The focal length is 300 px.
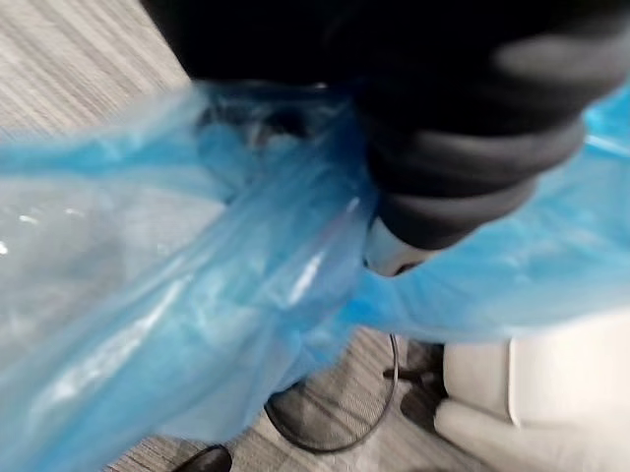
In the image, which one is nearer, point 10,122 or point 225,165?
point 225,165

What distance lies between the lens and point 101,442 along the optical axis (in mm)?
90

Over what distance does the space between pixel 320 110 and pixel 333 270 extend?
0.151 feet

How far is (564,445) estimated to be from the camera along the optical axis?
0.433 m

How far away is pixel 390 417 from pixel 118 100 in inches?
36.18

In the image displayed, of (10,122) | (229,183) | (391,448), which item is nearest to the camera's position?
(229,183)

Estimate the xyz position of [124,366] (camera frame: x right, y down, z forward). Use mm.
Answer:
(-61, 37, 91)

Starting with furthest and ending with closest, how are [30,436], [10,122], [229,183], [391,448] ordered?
[391,448] > [10,122] > [229,183] > [30,436]

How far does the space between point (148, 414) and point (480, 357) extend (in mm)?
591

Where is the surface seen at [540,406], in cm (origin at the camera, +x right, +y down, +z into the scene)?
(33.8, 25.4, 47.0)

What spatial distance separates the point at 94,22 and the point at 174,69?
154mm

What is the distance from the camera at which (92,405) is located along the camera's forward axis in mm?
88

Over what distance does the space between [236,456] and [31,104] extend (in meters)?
0.732

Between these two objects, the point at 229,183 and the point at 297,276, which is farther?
the point at 229,183

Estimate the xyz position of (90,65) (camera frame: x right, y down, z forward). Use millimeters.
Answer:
(-438, -334, 556)

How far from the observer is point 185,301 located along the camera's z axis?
93mm

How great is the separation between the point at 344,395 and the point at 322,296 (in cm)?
69.4

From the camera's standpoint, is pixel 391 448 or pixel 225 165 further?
pixel 391 448

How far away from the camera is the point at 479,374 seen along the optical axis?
543mm

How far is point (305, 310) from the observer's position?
0.096m

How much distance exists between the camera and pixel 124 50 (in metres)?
0.590

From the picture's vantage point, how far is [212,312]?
93 millimetres

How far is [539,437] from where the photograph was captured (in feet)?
1.498
